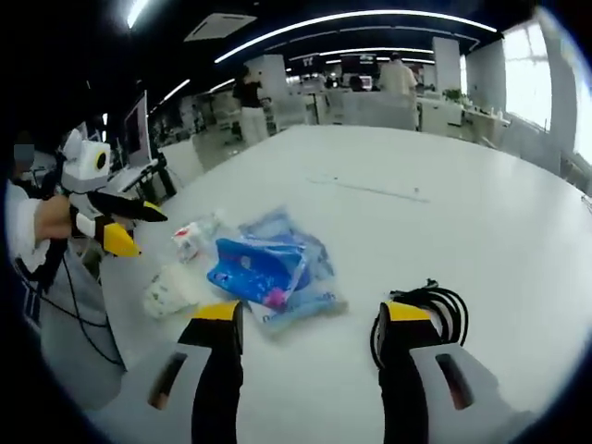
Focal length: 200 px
Prompt: depth from camera for the point at (309, 60)
Response: about 2.57 metres

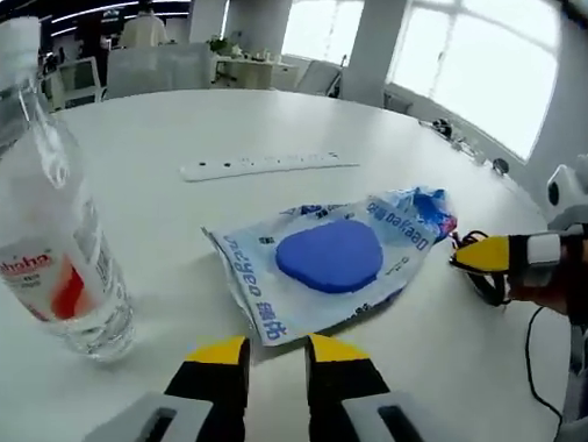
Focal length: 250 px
Prompt: depth from camera for the point at (289, 114)
Response: about 0.59 metres

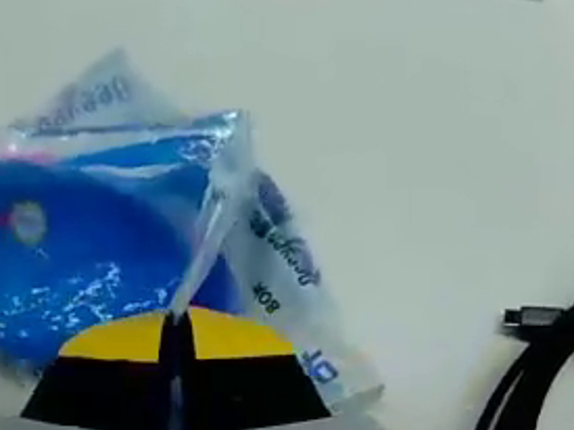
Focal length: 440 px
Prompt: depth from camera for the point at (364, 391)
Response: about 0.14 metres

